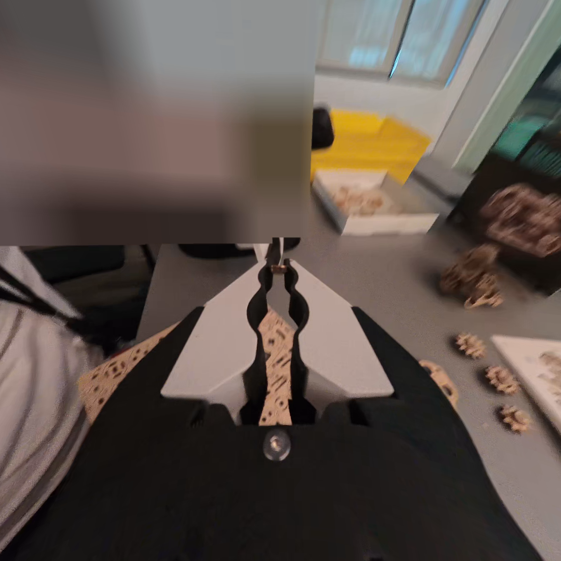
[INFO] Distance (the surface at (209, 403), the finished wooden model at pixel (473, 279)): 34.4 cm
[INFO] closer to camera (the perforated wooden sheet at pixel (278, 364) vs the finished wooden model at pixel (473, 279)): The perforated wooden sheet
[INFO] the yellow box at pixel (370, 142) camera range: 47.1 cm
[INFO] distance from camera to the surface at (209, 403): 6.3 cm
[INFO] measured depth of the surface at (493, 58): 233.3 cm
